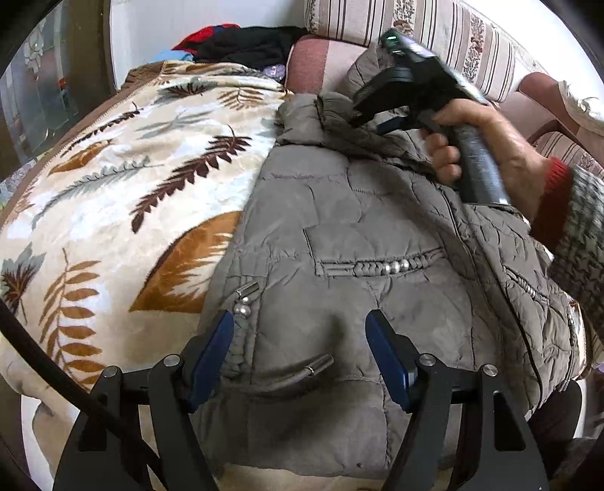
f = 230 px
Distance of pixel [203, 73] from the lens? 0.469 meters
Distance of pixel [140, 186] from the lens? 0.232 meters
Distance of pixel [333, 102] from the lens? 0.281 meters
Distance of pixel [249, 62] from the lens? 0.496 meters
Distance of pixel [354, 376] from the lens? 0.130 meters
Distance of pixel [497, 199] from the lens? 0.124 meters
